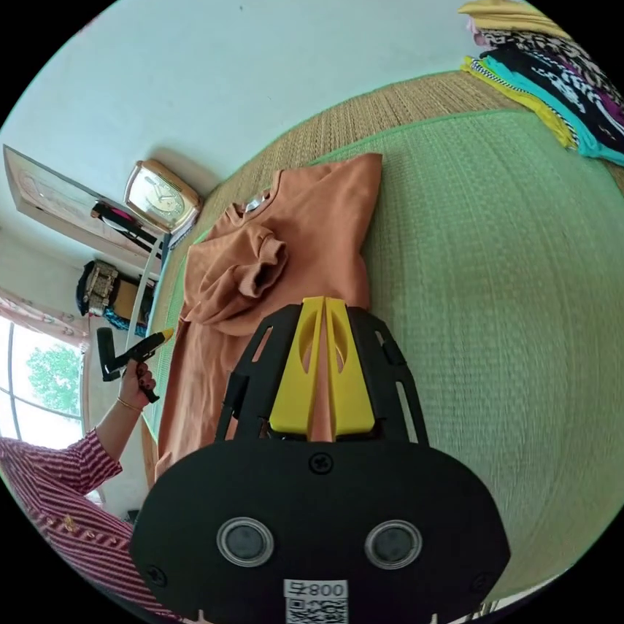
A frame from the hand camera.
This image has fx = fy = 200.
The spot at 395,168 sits 0.230 m from the camera.
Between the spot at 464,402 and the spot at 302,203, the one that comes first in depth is the spot at 464,402.
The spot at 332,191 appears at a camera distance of 0.254 m.
